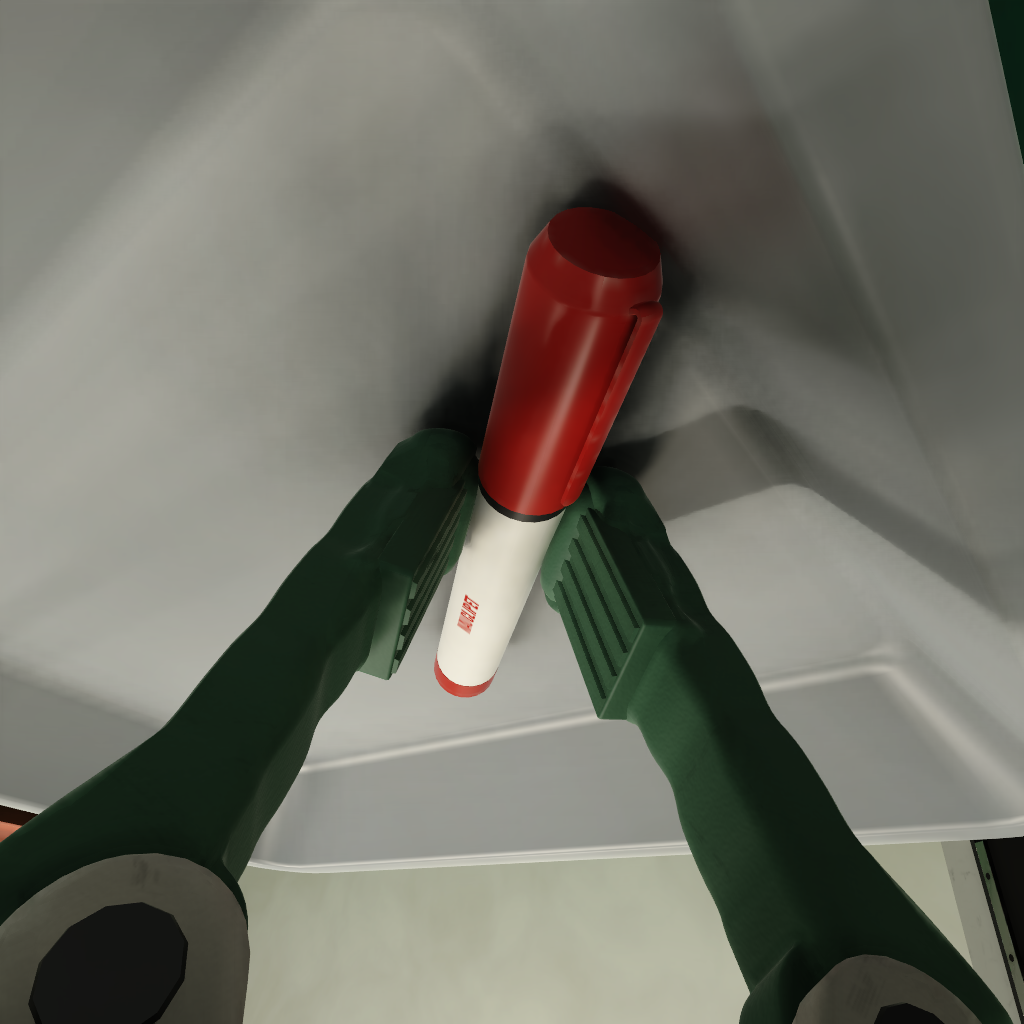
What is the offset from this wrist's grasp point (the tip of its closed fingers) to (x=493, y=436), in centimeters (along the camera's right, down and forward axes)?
(-0.3, -1.2, -2.6)

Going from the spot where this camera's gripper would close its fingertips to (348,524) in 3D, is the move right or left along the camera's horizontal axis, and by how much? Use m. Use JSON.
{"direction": "left", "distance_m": 0.024}

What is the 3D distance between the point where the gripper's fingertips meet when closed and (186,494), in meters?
0.074

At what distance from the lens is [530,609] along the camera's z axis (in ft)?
0.593

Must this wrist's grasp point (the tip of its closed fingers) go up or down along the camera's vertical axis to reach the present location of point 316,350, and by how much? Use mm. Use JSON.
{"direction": "up", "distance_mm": 27}

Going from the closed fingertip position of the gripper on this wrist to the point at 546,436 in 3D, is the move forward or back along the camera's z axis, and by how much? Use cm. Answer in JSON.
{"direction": "back", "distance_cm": 3.4}

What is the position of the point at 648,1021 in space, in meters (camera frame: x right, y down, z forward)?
(0.370, 1.381, 1.881)

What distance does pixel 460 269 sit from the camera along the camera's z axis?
10.1 cm

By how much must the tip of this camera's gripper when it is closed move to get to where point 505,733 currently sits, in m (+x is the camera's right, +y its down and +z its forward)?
(-0.002, 0.080, 0.117)

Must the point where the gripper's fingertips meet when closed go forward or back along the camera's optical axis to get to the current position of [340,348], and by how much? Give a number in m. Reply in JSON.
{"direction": "back", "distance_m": 0.020}

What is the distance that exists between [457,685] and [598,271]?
128 mm

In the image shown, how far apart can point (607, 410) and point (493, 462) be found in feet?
0.079

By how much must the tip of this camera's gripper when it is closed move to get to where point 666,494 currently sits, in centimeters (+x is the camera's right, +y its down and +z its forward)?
(3.1, -0.4, 0.2)

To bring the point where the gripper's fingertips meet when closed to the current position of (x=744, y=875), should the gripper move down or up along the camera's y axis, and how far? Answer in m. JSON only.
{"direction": "down", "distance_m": 0.042}

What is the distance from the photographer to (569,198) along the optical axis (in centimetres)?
9.1

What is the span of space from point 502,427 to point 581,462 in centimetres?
1.3

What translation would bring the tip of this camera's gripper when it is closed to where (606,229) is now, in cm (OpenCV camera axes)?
(1.2, -3.6, -4.9)

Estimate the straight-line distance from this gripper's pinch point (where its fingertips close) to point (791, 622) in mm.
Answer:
84

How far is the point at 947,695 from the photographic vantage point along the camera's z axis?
17.1 cm

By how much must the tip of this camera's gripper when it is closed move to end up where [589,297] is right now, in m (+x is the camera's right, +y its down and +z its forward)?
(0.009, -0.026, -0.053)
